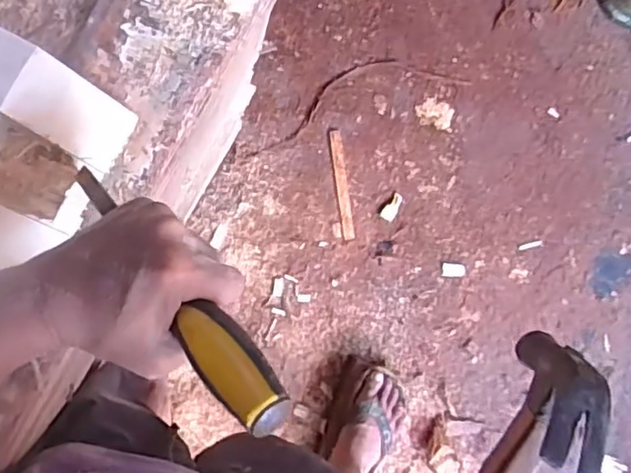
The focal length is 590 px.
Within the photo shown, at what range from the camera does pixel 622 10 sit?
4.805 ft

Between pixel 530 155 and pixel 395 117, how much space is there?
0.321 m

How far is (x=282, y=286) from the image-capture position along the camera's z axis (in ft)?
4.300

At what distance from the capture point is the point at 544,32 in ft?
4.836

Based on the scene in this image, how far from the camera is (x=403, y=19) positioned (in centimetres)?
138.8

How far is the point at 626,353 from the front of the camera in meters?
1.477

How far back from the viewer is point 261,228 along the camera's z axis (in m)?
1.304

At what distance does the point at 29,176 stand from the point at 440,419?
1.149 m

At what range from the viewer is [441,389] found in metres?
1.377

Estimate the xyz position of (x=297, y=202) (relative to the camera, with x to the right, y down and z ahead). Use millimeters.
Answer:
(-46, -79, 1319)

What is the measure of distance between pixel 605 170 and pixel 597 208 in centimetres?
9.2

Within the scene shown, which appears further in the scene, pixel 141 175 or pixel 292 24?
pixel 292 24

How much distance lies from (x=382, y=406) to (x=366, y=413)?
3.6 cm

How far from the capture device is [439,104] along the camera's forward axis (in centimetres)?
139.5

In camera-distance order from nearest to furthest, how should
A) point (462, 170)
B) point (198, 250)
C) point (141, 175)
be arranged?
point (198, 250)
point (141, 175)
point (462, 170)

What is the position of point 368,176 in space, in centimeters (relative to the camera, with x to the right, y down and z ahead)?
(11.3, -14.0, 136.0)

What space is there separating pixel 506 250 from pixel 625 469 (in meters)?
0.543

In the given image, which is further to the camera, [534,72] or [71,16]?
[534,72]

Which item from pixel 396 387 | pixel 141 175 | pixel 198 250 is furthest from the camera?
pixel 396 387

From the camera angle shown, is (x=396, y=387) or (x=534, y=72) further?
(x=534, y=72)

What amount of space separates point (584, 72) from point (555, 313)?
0.575m

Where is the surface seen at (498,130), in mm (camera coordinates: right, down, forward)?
(409, -248, 1411)

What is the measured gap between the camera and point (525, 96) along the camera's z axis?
1456mm
